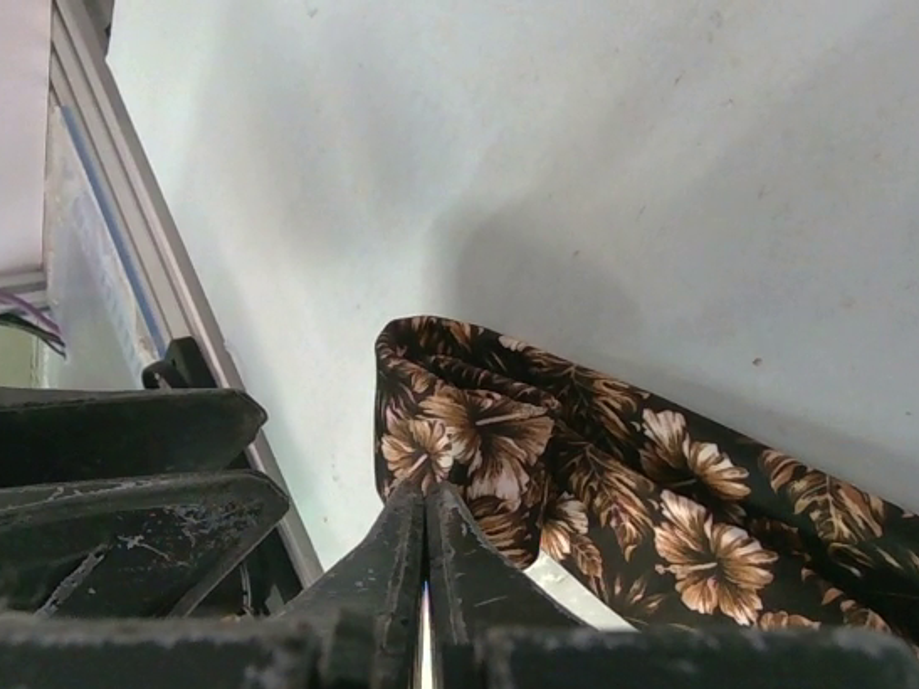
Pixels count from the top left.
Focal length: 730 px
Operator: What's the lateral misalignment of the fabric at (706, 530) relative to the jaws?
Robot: right 2.1 inches
